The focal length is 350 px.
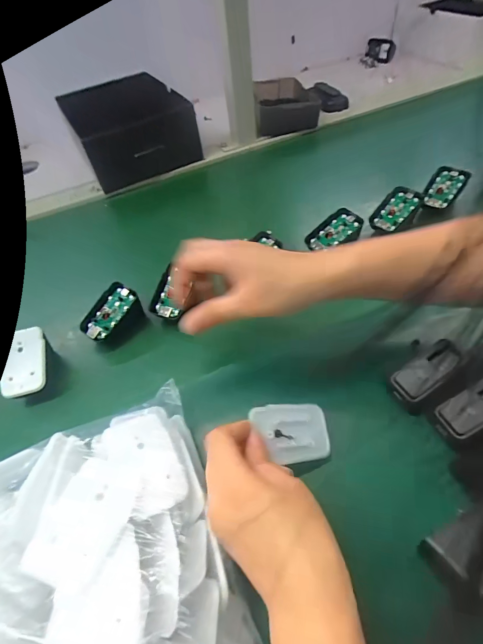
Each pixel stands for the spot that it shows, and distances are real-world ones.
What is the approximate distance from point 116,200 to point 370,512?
576 mm

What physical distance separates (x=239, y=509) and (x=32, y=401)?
10.48 inches

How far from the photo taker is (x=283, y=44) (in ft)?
2.562

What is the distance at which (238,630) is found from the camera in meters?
0.225

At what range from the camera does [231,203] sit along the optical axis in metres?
0.656

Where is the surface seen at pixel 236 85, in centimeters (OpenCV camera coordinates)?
(-0.8, -37.3, 55.0)

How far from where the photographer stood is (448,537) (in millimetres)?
234

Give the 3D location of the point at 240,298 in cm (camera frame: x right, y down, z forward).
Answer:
(-0.1, -1.8, 26.3)

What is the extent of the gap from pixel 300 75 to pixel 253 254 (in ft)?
2.637

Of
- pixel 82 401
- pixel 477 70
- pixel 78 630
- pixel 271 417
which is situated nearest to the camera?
pixel 78 630

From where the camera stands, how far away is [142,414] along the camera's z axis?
10.75 inches

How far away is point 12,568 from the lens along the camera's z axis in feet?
0.627

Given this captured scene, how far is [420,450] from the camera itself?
0.978 feet

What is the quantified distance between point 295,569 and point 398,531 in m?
0.133

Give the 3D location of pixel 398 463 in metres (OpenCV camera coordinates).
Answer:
(0.135, 0.122, 0.300)

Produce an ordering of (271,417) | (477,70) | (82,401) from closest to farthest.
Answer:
(271,417), (82,401), (477,70)

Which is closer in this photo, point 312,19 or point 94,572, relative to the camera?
point 94,572

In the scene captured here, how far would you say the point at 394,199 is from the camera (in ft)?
1.510

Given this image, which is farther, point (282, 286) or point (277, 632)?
point (282, 286)

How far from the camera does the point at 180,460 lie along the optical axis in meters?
0.254

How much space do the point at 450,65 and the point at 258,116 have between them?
0.499 meters

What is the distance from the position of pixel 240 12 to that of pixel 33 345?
0.565 m

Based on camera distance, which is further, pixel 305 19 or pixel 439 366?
pixel 305 19
